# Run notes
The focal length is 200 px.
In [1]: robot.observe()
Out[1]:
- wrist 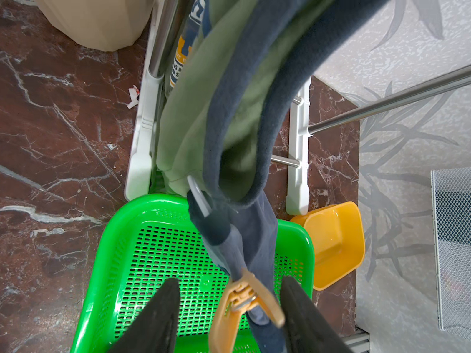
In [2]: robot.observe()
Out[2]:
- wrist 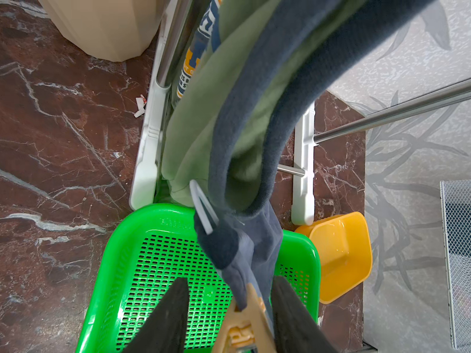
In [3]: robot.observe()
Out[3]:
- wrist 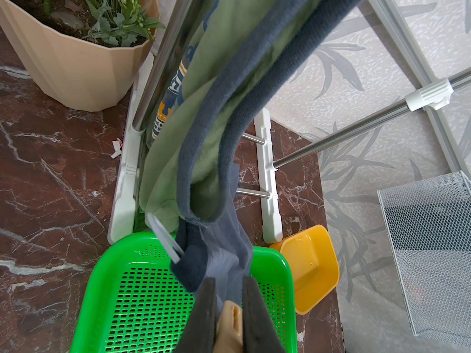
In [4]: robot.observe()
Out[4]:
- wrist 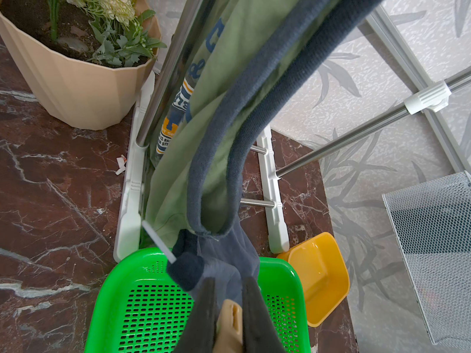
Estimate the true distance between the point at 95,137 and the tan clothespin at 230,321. around 42.8 cm
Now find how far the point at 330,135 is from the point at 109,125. around 79.3 cm
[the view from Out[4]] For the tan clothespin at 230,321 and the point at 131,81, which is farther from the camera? the point at 131,81
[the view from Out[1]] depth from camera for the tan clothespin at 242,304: around 10.5 cm
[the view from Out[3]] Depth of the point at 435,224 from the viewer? around 50.5 cm
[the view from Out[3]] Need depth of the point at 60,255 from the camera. around 29.4 cm
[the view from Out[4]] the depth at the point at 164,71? around 23.5 cm
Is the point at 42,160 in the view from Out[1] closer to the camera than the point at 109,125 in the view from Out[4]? yep
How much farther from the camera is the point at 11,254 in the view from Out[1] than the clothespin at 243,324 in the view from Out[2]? 16.2 cm
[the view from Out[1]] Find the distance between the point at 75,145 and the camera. around 29.6 cm
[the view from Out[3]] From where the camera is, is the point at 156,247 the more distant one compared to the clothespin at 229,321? yep
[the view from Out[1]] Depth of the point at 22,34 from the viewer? around 27.4 cm
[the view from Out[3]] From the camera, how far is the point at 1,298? around 25.0 cm
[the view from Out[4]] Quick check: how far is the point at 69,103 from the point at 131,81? around 9.8 cm
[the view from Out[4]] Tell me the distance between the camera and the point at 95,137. around 37.7 cm
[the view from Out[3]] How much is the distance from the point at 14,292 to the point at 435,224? around 83.1 cm
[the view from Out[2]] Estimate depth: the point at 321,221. around 50.2 cm
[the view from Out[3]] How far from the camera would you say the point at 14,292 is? around 25.8 cm
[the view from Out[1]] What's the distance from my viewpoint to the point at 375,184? around 72.3 cm
